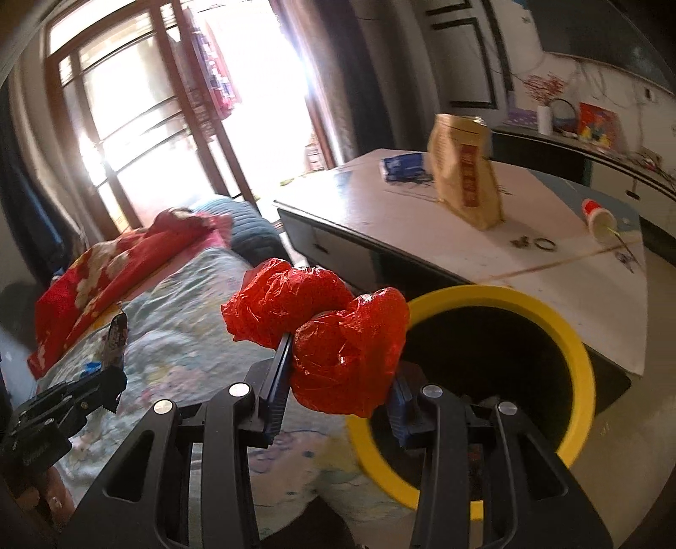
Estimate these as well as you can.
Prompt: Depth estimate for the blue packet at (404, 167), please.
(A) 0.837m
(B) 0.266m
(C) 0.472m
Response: A

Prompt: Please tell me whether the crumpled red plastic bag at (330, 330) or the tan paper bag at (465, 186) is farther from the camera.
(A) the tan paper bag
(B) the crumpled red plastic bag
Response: A

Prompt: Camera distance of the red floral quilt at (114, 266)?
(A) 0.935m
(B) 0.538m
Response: B

